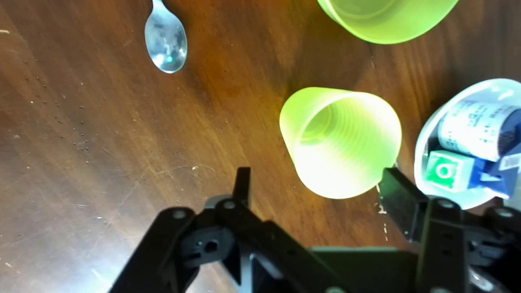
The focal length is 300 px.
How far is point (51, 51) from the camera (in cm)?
21.8
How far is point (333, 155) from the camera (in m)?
0.26
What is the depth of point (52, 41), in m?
0.22
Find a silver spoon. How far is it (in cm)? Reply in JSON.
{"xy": [165, 35], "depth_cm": 21.3}
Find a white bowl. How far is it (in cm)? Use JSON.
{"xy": [498, 90], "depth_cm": 27.2}
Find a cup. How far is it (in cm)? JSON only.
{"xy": [340, 128], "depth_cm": 26.2}
